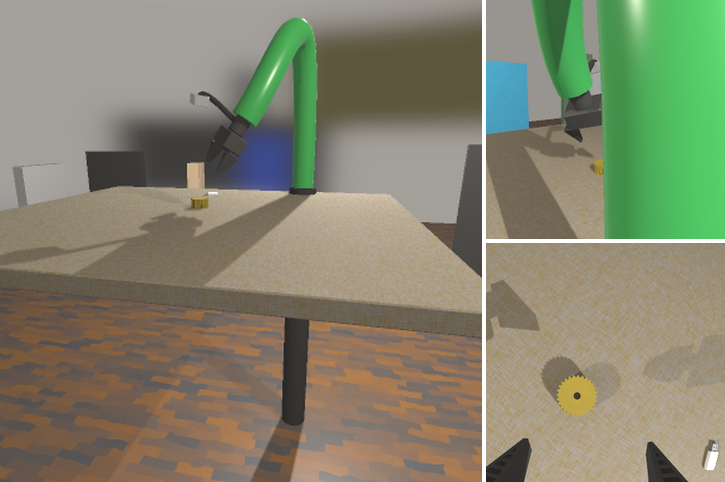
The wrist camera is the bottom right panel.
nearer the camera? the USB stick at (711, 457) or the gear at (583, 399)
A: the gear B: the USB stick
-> A
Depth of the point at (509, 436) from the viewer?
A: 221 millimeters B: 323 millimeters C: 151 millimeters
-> A
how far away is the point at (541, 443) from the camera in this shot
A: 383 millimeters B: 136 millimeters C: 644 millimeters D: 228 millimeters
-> D
